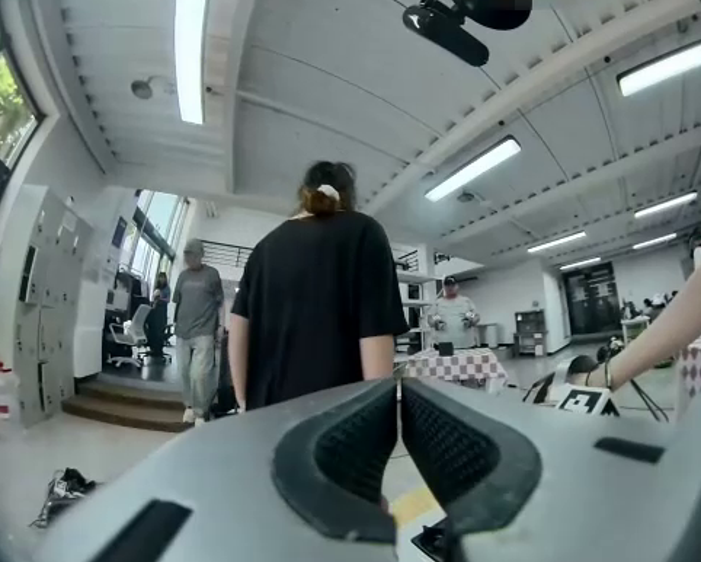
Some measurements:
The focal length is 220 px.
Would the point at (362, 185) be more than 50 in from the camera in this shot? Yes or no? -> yes
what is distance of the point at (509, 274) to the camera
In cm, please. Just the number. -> 490
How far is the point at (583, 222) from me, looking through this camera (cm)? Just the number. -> 294
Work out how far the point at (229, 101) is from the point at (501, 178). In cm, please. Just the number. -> 325
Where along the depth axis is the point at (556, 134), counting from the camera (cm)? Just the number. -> 142
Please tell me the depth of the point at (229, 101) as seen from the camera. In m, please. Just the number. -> 1.43
